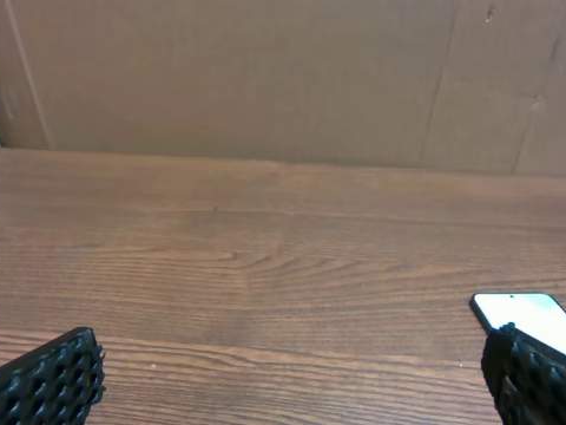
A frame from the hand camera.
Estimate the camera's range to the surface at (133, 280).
About 36.7 centimetres from the camera.
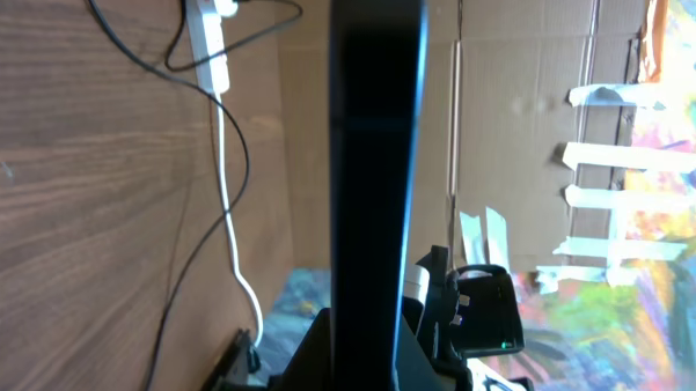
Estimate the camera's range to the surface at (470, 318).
About 27.8 centimetres from the camera.
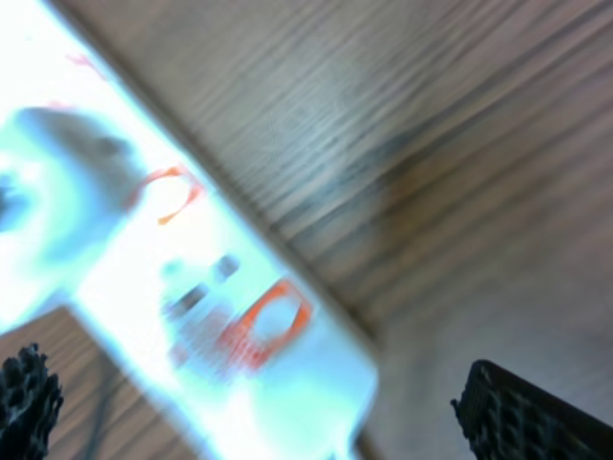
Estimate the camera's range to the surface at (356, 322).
About 16.3 centimetres from the camera.
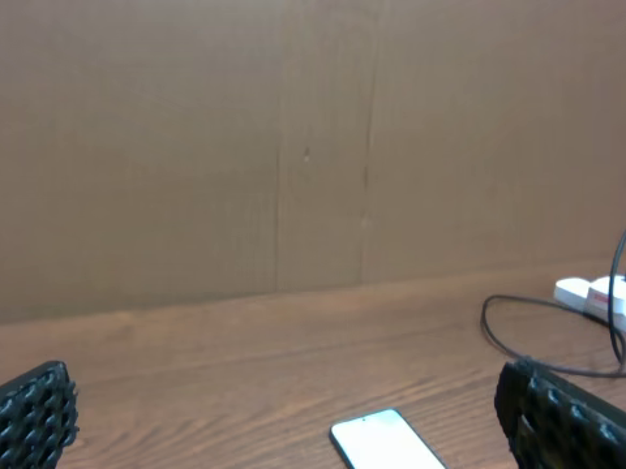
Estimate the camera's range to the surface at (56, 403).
About 8.7 centimetres from the camera.
